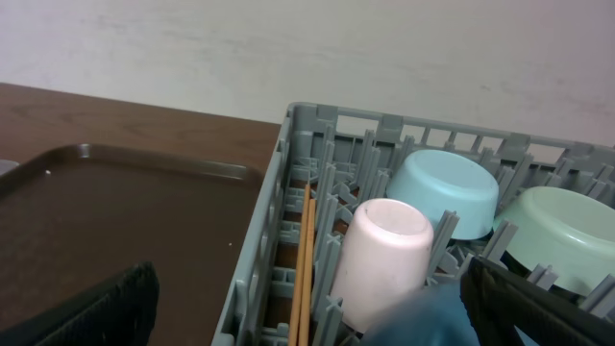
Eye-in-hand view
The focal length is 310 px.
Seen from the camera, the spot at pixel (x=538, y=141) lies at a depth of 445 millimetres.
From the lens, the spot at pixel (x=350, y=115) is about 447 millimetres away.
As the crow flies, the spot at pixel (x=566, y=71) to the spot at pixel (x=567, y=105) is 63 millimetres.
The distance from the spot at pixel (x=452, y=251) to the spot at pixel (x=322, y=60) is 392 millimetres.
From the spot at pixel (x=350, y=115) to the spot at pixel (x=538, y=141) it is 274 millimetres.
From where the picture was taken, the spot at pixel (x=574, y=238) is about 261 millimetres away.
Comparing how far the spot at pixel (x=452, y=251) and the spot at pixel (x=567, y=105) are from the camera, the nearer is the spot at pixel (x=452, y=251).
